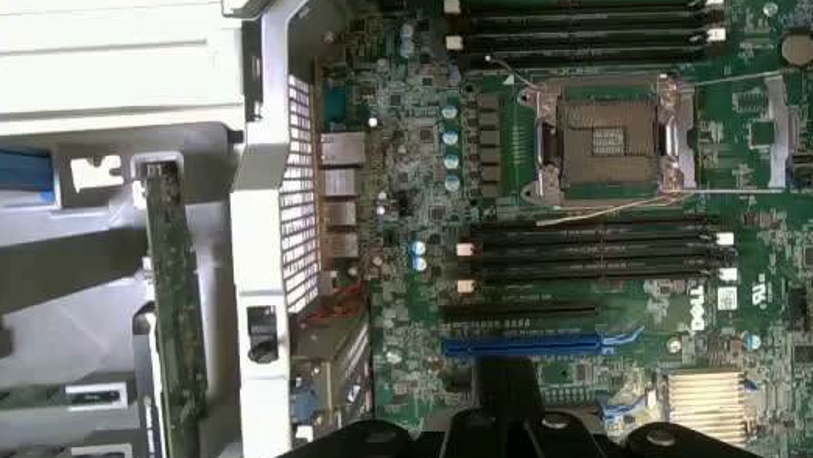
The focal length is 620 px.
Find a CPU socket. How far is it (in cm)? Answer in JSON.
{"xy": [608, 133], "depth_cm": 35.5}
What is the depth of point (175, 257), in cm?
32.2
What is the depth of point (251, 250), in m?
0.21
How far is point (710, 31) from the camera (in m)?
0.34
